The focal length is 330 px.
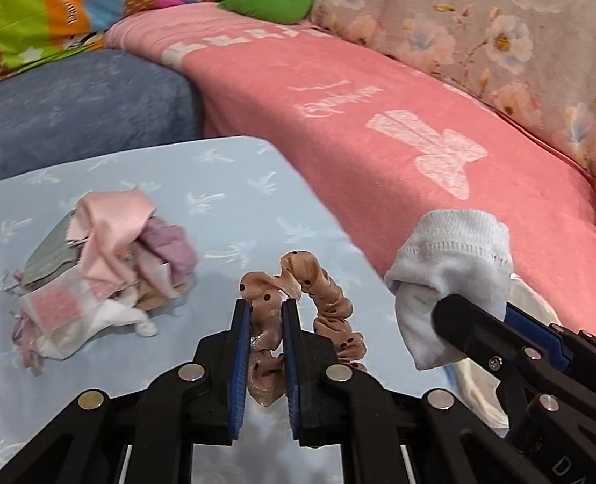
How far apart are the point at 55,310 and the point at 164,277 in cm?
9.7

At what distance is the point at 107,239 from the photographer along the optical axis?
0.22 m

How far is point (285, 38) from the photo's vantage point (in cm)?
82.6

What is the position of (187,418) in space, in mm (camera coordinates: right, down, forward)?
(-25, 43, 68)

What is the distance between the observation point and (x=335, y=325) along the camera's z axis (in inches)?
5.85

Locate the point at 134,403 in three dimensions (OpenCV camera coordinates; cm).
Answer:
(-4.2, 4.3, 7.2)

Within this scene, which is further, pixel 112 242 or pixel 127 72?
pixel 127 72

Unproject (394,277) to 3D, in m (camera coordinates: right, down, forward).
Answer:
(0.039, 0.015, 0.131)

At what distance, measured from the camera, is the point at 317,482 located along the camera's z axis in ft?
0.72

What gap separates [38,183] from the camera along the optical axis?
344 millimetres

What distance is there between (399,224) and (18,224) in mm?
544

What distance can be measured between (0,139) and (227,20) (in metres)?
0.77

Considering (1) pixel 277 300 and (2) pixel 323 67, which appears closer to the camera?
(1) pixel 277 300

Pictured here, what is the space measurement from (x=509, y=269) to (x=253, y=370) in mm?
108

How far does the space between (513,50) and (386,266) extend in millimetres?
792

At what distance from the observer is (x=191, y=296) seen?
31.0 cm

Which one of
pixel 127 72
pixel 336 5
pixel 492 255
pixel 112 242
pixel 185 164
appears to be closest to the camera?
pixel 492 255

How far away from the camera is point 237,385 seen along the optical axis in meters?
0.08

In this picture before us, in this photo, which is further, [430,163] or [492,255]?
[430,163]

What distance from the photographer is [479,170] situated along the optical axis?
0.56 m

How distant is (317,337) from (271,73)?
0.64 m

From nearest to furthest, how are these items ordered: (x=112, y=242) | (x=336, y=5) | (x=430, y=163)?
(x=112, y=242)
(x=430, y=163)
(x=336, y=5)

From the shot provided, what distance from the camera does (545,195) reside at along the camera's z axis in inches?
22.92
